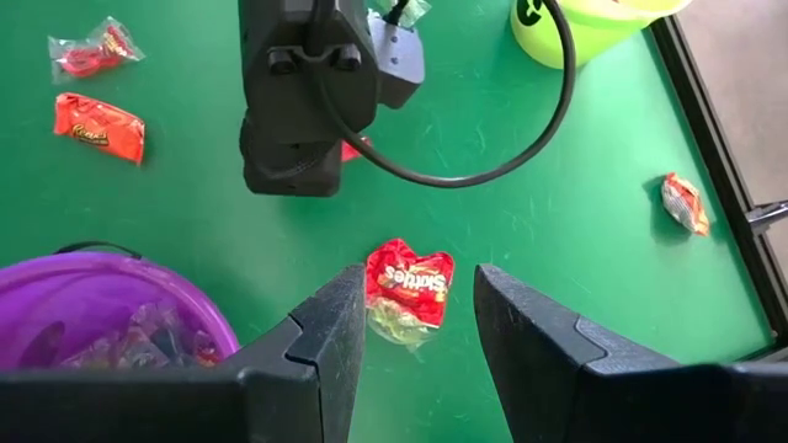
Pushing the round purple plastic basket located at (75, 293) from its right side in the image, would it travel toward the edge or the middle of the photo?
The edge
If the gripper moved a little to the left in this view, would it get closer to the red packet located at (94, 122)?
Yes
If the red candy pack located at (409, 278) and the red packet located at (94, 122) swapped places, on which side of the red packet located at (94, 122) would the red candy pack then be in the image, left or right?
Left
